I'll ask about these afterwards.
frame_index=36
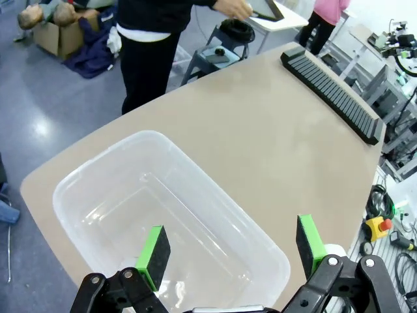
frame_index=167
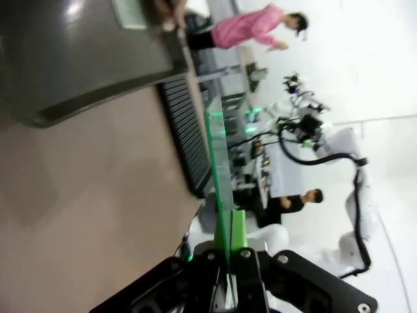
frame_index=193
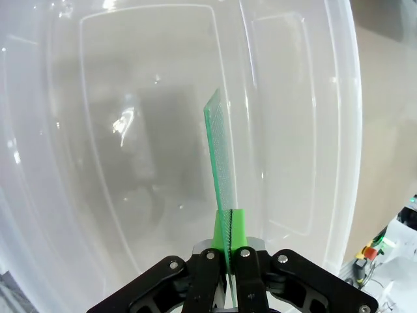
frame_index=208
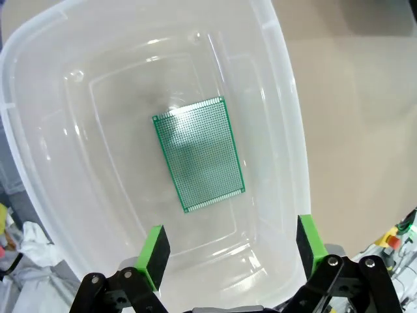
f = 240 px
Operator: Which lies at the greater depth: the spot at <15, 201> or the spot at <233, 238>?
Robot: The spot at <15, 201>.
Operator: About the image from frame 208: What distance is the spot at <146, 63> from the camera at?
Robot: 22.8 centimetres.
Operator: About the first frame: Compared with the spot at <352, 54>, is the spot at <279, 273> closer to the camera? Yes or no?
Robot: Yes.
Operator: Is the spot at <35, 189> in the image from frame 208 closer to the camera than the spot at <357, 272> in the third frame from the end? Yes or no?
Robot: Yes.
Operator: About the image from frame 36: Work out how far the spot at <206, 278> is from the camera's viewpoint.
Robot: 37.3 centimetres.
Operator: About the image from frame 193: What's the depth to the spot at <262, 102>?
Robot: 22.0 centimetres.
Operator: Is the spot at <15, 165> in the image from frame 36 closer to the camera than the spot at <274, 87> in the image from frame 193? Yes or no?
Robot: No.
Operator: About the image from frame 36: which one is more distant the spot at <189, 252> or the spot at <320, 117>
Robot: The spot at <320, 117>.
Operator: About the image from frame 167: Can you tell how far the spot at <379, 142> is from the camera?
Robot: 399.0 centimetres.
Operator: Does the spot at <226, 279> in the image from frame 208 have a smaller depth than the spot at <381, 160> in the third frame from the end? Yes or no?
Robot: Yes.
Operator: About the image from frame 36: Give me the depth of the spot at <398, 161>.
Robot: 224.6 centimetres.
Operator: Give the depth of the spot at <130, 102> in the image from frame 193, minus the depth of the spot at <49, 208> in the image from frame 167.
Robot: -10.1 centimetres.
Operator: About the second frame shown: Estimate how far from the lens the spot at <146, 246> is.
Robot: 47.6 centimetres.
